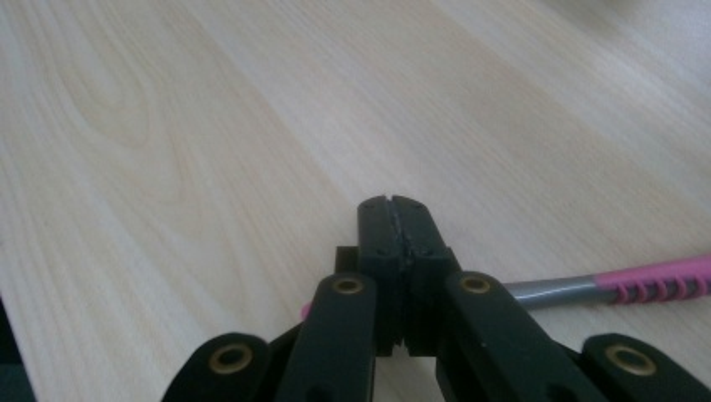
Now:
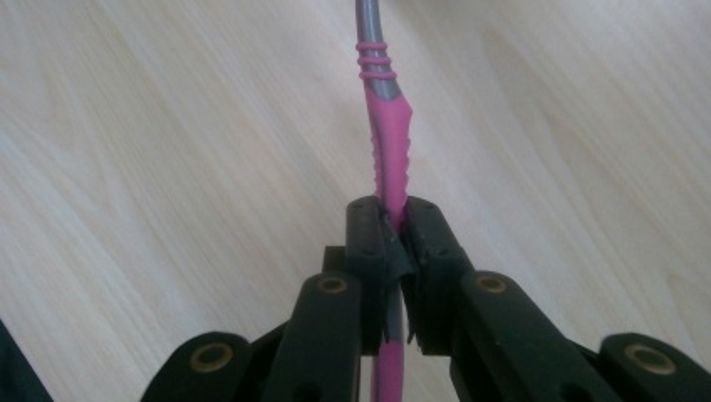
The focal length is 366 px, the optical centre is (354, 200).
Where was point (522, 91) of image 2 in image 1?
out of view
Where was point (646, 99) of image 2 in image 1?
out of view
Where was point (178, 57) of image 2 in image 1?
[350, 137]
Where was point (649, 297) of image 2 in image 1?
out of view
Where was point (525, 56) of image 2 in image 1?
out of view
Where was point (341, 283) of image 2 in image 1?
on the gripper
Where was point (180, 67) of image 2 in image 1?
[353, 148]
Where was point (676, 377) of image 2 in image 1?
on the gripper
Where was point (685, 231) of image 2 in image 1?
out of view
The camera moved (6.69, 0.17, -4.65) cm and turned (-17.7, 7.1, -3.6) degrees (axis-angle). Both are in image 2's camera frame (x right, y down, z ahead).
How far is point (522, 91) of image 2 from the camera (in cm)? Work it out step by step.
Match in image 1: out of view, so can't triangulate
Depth by eye ≈ 17.8 cm
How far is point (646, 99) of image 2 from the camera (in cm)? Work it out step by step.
Match in image 1: out of view, so can't triangulate
Depth by eye ≈ 18.2 cm
